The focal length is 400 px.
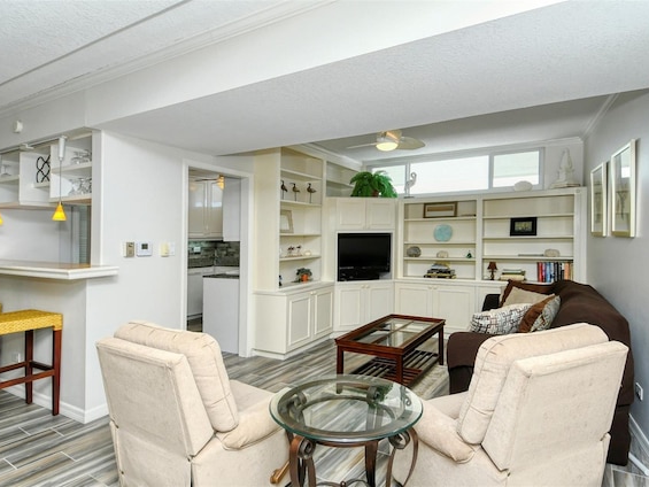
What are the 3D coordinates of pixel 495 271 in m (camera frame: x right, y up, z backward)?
(2.30, -0.38, -5.33)

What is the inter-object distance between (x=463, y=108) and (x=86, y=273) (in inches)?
109

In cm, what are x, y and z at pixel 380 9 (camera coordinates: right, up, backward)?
(25, 103, -176)

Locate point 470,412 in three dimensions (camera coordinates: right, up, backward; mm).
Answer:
(621, -720, -1691)

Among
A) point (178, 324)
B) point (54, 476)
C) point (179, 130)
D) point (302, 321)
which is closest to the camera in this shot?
point (54, 476)

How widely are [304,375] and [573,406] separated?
267cm

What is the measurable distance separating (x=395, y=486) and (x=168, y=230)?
2697mm

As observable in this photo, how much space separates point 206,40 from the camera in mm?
2283

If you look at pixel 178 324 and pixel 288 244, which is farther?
pixel 288 244

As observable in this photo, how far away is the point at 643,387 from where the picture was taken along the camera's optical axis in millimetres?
2497

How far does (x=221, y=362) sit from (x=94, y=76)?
2.27 m

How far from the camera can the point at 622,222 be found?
2.84m

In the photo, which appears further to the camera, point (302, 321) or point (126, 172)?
point (302, 321)

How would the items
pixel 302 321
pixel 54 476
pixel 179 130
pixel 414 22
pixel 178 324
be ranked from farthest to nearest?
pixel 302 321
pixel 178 324
pixel 179 130
pixel 54 476
pixel 414 22

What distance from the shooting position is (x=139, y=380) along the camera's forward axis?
1.80 metres

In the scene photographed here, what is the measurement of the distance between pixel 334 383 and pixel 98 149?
247 cm

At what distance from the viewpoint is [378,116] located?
2635mm

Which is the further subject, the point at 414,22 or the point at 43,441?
the point at 43,441

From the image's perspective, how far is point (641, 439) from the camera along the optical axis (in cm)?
249

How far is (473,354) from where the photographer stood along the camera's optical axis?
8.77ft

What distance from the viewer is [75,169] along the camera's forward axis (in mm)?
3400

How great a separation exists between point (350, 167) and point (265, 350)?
3.09m

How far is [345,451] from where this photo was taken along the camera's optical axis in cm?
250
